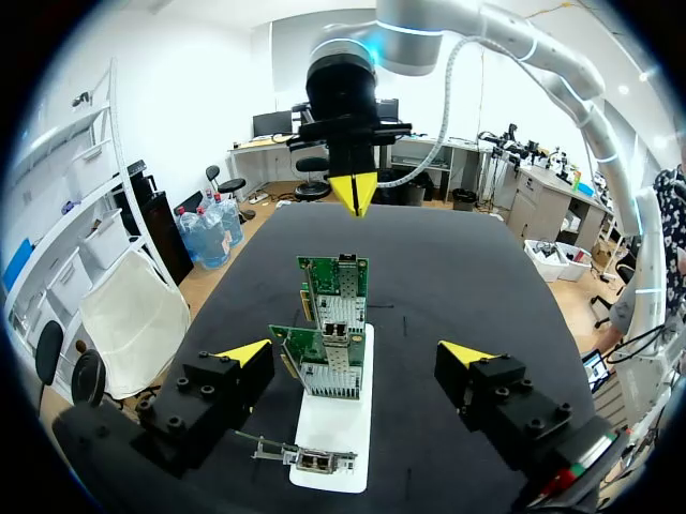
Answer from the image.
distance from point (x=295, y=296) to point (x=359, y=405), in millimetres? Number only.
208

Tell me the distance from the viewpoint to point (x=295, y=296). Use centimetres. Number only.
36.5

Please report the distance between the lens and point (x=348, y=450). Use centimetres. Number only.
17.7

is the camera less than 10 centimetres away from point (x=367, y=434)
No.

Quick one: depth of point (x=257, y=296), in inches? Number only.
14.3

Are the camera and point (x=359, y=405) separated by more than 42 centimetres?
No.

